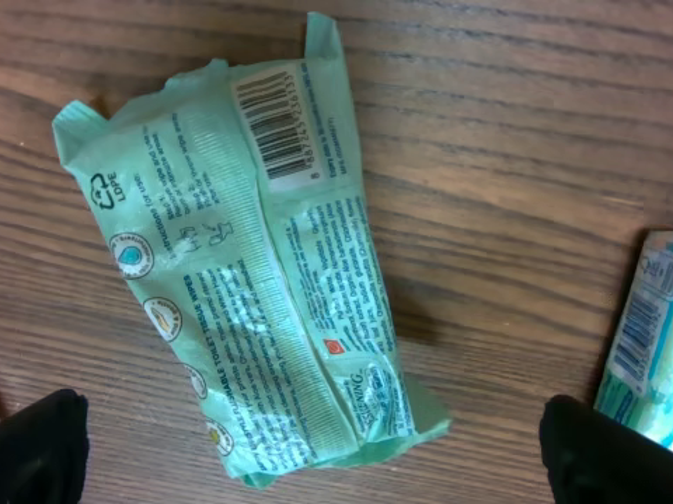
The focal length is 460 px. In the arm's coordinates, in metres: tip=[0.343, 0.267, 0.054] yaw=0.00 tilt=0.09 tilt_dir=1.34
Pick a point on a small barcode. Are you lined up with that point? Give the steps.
Small barcode: pixel (268, 98)
Going straight down, the gripper lands at: (323, 340)
Gap right in the picture ≈ -0.014 m
Gap up in the picture ≈ 0.062 m
Picture right, in the arm's axes = (cos(yaw), sin(yaw)) = (cos(0.00), sin(0.00)) = (1.000, 0.000)
Picture up, in the arm's axes = (-sin(yaw), cos(yaw)) = (0.000, 1.000)
Move = gap right × picture right + gap up × picture up = -0.014 × (1.000, 0.000) + 0.062 × (0.000, 1.000) = (-0.014, 0.062) m
New position = tip + move = (0.343, 0.267) + (-0.014, 0.062) = (0.329, 0.329) m
Length of the move = √((-0.014)² + 0.062²) = 0.064 m
Lined up (within 0.02 m)? 0.064 ≥ 0.02, so no
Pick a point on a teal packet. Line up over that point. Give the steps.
Teal packet: pixel (215, 172)
Going straight down, the gripper lands at: (323, 340)
Gap right in the picture ≈ -0.027 m
Gap up in the picture ≈ 0.045 m
Picture right, in the arm's axes = (cos(yaw), sin(yaw)) = (cos(0.00), sin(0.00)) = (1.000, 0.000)
Picture up, in the arm's axes = (-sin(yaw), cos(yaw)) = (0.000, 1.000)
Move = gap right × picture right + gap up × picture up = -0.027 × (1.000, 0.000) + 0.045 × (0.000, 1.000) = (-0.027, 0.045) m
New position = tip + move = (0.343, 0.267) + (-0.027, 0.045) = (0.316, 0.312) m
Length of the move = √((-0.027)² + 0.045²) = 0.052 m
Lined up already (within 0.02 m)? 0.052 ≥ 0.02, so no
